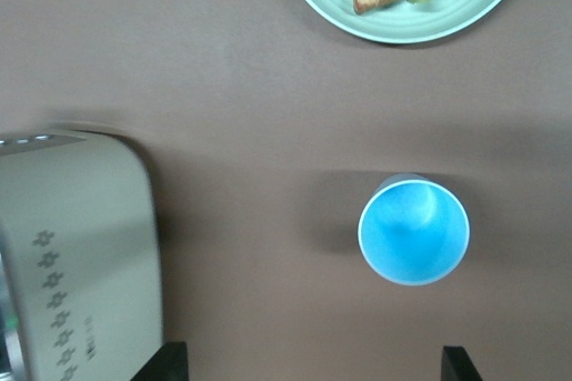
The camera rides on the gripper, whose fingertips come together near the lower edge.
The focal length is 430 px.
### Describe the move, relative to the hand, that would put the fingertips at the blue cup. Answer in a sentence.
The fingertips need to go 7.2 centimetres to the right, 2.6 centimetres up and 21.6 centimetres forward.

